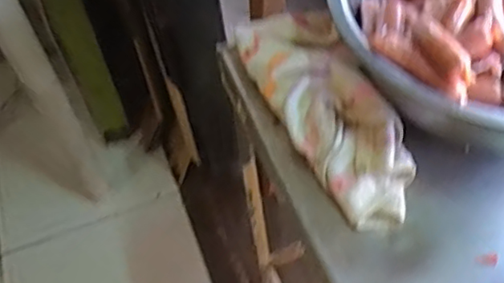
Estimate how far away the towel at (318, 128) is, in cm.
64.6
